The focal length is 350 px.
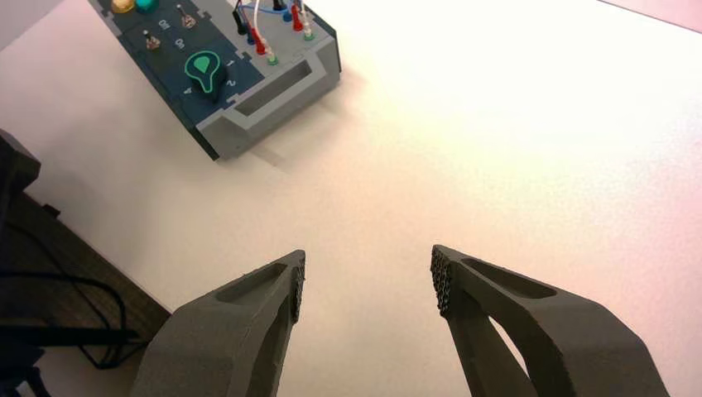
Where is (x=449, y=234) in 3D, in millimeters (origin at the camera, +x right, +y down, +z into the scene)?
(118, 46, 417)

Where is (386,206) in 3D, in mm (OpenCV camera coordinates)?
(45, 13, 436)

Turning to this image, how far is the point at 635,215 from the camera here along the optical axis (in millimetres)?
406

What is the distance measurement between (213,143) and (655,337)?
0.524m

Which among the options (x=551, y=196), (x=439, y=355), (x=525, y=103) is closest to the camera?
(x=439, y=355)

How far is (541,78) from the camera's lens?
488mm

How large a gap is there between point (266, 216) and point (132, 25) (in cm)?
32.3

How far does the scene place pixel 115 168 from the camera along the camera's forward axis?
491mm

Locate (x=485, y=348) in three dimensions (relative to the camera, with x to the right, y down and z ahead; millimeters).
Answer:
(42, 48, 109)

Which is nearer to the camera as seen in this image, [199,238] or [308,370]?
[308,370]

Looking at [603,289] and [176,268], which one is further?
[176,268]

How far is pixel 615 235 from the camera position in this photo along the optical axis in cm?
40.0

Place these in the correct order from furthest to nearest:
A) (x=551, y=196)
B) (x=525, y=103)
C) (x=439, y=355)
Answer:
(x=525, y=103) > (x=551, y=196) > (x=439, y=355)

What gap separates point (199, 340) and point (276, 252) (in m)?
0.362

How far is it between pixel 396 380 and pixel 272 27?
1.452ft

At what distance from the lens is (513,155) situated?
44.8cm

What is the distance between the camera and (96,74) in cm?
56.2

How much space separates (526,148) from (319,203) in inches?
10.79

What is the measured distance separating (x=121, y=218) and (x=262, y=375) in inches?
17.84

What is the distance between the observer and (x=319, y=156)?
47.1cm

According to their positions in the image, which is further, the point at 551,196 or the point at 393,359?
the point at 551,196

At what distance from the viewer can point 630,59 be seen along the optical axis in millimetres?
489

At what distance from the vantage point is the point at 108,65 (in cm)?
56.6
